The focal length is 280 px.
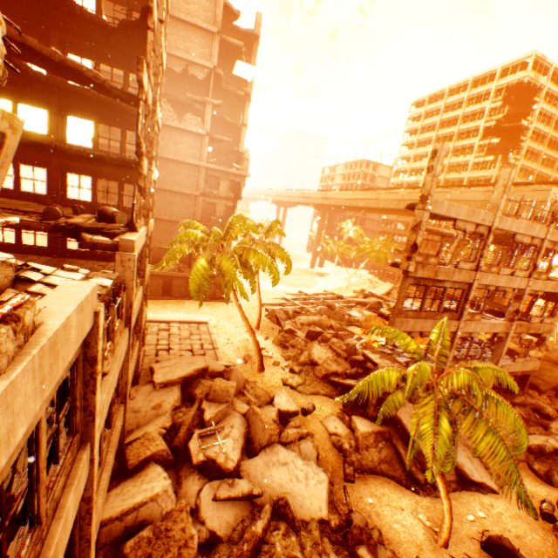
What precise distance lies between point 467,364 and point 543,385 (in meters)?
19.9

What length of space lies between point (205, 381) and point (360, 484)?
9.13 m

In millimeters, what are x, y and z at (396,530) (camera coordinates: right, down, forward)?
(4830, 10361, 11492)

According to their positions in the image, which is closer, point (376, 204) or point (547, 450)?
point (547, 450)

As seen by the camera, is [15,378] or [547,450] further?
[547,450]

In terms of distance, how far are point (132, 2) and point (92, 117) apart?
250 inches

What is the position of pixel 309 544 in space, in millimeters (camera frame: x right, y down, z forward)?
(1030, 9092, 9555)

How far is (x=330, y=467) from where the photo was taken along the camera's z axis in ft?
45.5

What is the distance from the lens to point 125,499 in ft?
27.8

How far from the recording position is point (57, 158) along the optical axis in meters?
14.5

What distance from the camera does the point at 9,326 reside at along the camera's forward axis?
237 centimetres

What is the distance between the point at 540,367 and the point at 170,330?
31694 mm

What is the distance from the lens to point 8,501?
3.96 m

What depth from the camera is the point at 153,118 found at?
12508mm

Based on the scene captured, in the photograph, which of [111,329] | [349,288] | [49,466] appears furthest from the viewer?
[349,288]

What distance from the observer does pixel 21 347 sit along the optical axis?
2529 mm

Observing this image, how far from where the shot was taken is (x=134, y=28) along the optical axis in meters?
12.6

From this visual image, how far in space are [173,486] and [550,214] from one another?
24.0 metres

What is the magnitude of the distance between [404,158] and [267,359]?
2663 inches

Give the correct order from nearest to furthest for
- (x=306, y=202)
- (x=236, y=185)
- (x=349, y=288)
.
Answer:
(x=236, y=185)
(x=349, y=288)
(x=306, y=202)

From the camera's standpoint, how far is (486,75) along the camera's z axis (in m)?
49.8

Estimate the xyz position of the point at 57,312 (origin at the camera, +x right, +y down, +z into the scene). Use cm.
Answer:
(-266, 40, 336)

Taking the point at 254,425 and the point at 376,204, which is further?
the point at 376,204
